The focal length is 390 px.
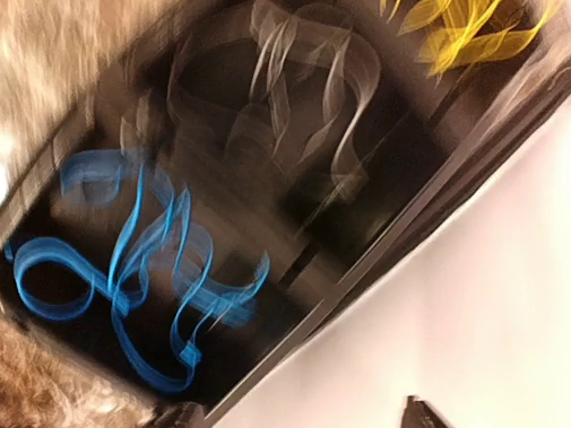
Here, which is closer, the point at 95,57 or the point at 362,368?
the point at 95,57

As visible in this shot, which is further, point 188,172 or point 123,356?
point 123,356

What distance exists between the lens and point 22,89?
197 millimetres

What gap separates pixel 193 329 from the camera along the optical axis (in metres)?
0.259

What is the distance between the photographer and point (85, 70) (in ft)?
0.678

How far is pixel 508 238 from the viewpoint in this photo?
30.5 cm

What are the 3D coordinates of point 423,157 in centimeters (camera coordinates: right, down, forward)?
(7.9, -3.3, 21.2)

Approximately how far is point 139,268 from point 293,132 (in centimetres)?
13.5

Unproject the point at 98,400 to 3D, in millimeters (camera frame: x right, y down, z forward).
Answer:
(-153, 149, 264)

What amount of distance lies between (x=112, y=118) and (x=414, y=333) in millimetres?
266

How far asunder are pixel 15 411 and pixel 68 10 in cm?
31.1

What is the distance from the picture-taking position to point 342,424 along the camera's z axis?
10.41 inches

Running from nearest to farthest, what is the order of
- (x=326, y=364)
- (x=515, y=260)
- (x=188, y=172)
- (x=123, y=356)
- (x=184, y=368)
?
1. (x=188, y=172)
2. (x=123, y=356)
3. (x=184, y=368)
4. (x=515, y=260)
5. (x=326, y=364)

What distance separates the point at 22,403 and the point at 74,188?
196 mm

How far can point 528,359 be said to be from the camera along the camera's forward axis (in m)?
0.212

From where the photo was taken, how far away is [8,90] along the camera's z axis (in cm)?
19.4

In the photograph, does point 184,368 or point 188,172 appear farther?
point 184,368

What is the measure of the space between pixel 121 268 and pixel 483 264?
28.5cm

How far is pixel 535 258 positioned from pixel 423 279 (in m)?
0.104

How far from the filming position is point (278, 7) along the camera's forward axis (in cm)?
21.5

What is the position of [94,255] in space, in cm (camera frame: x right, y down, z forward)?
(-12.7, 2.7, 23.5)

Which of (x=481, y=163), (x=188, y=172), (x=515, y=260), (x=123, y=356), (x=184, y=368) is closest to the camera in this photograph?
(x=188, y=172)

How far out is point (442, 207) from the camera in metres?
0.359
